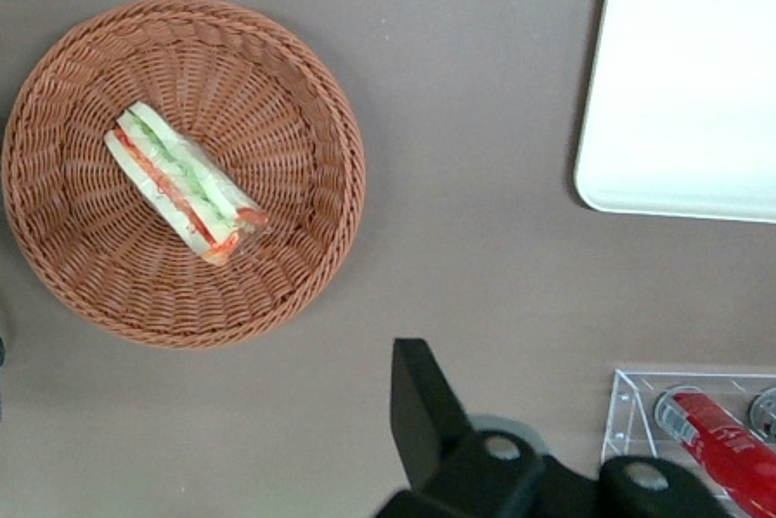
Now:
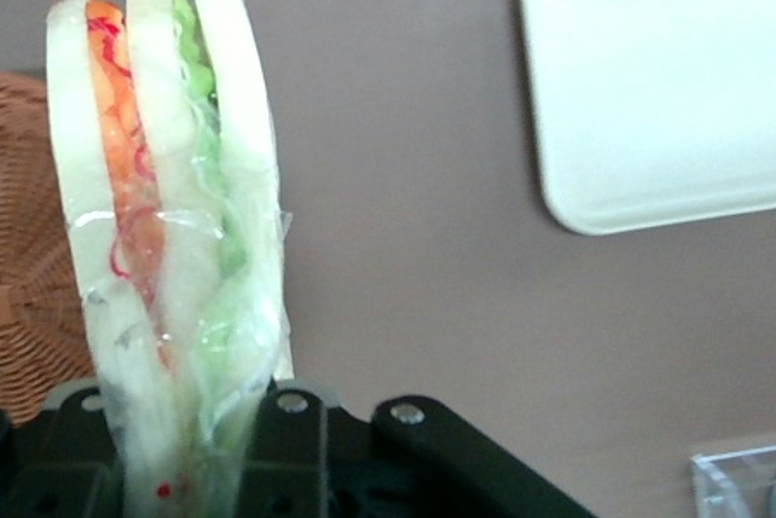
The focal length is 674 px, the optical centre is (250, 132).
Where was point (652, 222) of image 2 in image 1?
[636, 211]
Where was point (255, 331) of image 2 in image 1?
moved
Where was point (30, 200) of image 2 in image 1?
[234, 100]
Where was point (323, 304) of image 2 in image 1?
[406, 218]
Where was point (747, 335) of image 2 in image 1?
[673, 298]
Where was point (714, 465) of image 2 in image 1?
[628, 377]
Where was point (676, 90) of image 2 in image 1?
[677, 128]
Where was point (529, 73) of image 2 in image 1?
[586, 94]
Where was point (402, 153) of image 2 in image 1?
[488, 128]
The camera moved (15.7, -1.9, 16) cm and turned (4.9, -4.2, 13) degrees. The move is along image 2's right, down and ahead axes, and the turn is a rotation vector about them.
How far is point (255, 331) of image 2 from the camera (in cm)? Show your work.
Match in image 1: it moved, so can't triangulate
Estimated depth: about 11.8 cm
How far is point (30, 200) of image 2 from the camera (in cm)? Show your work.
Match in image 1: (234, 100)
Lens distortion: small
With the camera's turn undone = (234, 100) rotated by (-4.9, 4.2, -13) degrees = (283, 156)
Shift in x = 283 - 30 = 253 px
Pixels from centre = 283 - 250 = 33 px
Depth = (focal length * move right - pixels from centre * move ahead) / shift = (674 * 15.7 - 33 * 16) / 253 = (10581.8 - 528) / 253 = 10053.8 / 253 = 39.7 cm
